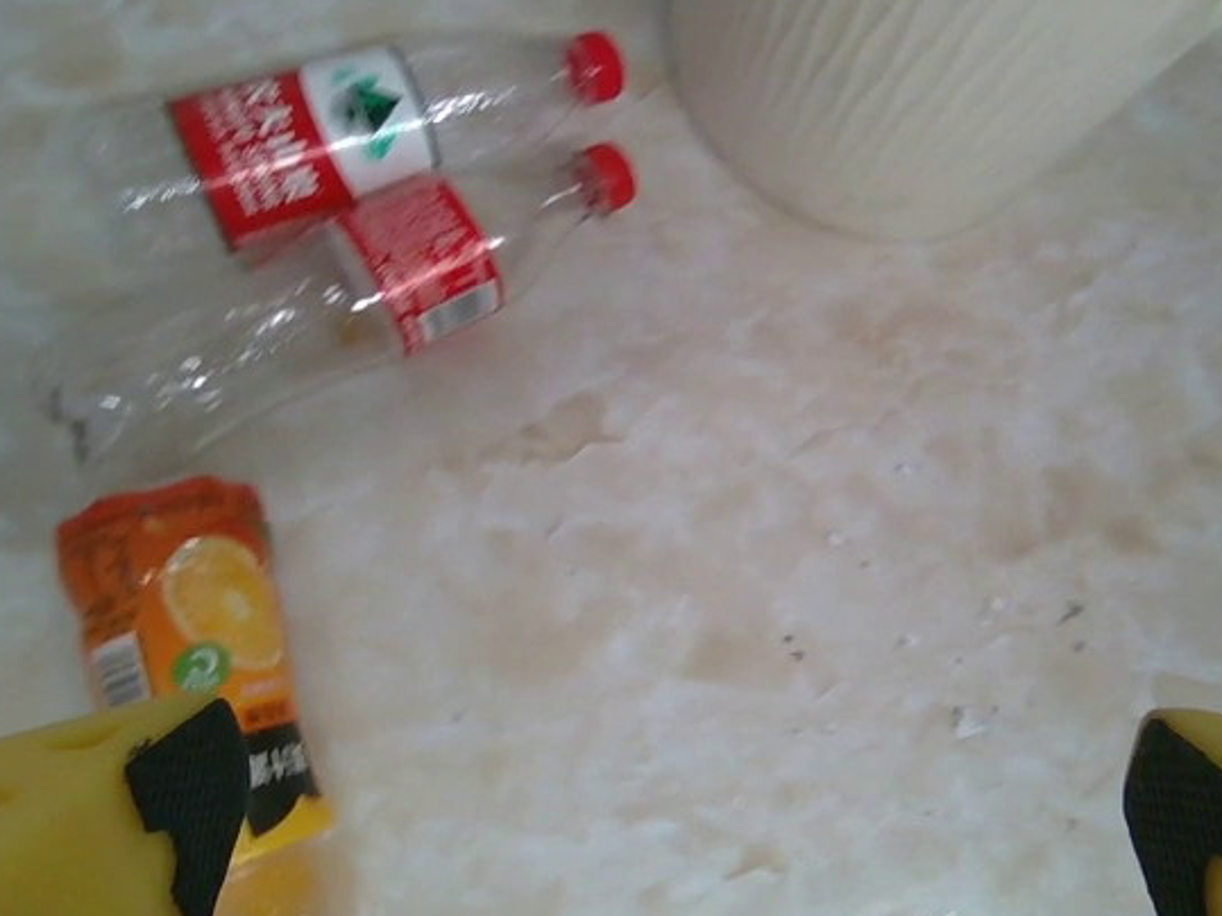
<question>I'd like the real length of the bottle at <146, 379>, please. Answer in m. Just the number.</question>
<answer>0.240</answer>
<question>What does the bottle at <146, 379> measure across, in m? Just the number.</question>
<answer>0.056</answer>
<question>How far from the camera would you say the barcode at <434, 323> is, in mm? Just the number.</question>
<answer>348</answer>
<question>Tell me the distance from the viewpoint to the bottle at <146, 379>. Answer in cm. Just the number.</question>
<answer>34.1</answer>
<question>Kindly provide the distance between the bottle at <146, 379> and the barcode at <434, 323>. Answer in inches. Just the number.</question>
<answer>4.4</answer>
